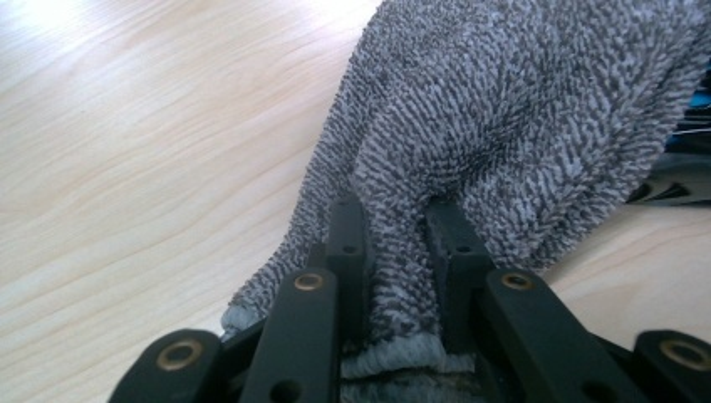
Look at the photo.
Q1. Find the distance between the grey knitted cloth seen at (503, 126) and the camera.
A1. 9.8 centimetres.

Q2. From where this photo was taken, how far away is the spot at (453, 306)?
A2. 7.6 centimetres.

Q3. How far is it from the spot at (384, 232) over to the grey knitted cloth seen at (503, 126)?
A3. 4.3 centimetres.

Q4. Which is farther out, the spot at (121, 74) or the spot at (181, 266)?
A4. The spot at (121, 74).

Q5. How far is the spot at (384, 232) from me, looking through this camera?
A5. 9.1 centimetres.

